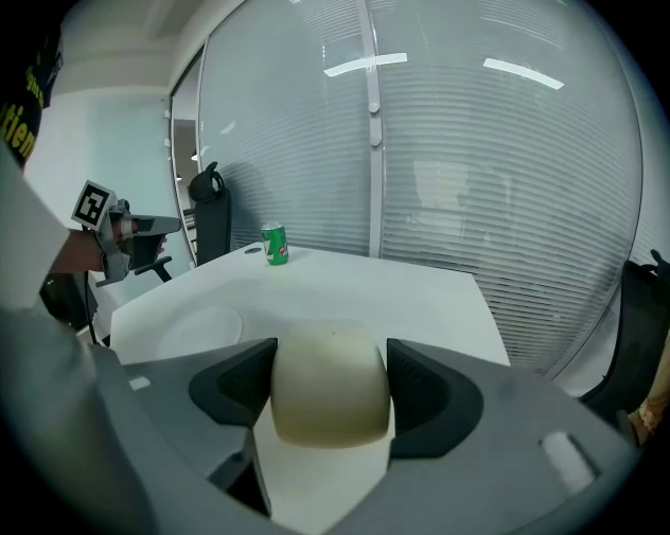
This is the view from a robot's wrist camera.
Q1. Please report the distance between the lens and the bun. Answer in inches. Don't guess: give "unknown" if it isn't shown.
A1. 2 inches

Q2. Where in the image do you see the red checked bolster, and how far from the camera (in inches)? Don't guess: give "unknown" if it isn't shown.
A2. unknown

